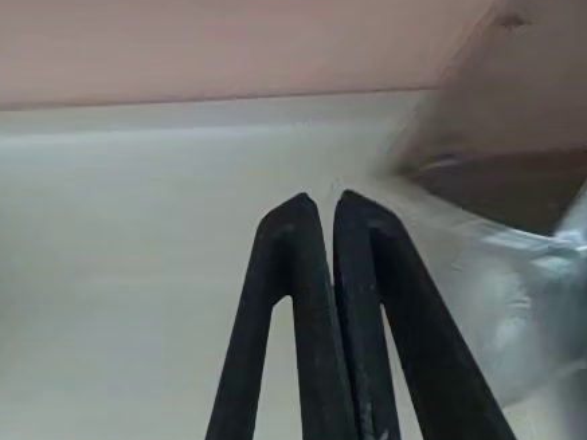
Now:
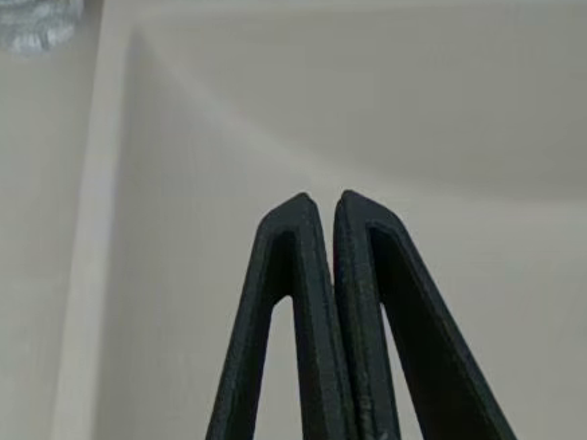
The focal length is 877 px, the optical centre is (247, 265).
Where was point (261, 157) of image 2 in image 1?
out of view
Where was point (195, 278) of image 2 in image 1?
out of view
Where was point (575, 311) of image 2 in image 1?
out of view
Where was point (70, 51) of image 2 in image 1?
out of view
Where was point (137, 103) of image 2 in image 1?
out of view
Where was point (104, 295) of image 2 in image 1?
out of view
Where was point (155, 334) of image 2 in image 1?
out of view
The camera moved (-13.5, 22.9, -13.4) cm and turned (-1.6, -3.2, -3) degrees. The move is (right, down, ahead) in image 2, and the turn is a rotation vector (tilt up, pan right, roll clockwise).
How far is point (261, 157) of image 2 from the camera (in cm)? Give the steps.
Same point in image 1: out of view, so can't triangulate
Depth ≈ 47.6 cm
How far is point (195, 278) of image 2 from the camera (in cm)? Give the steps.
Same point in image 1: out of view, so can't triangulate
Depth ≈ 41.4 cm
